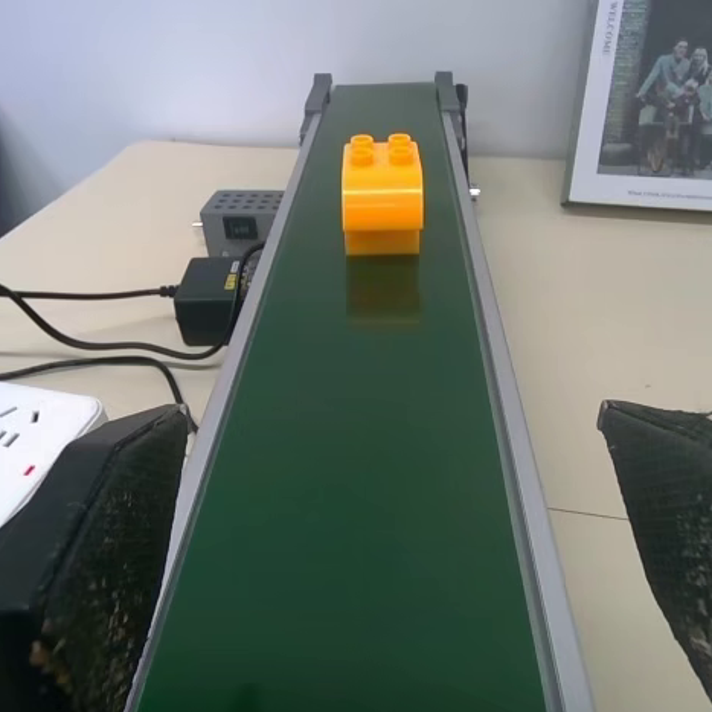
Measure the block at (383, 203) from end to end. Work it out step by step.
Real size ~ 5.1 cm
Edges: (383, 142), (383, 255)
Size in pixels = 255 - 142 = 113 px
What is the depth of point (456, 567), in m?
0.140
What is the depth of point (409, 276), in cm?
24.8
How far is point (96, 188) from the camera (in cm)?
53.7
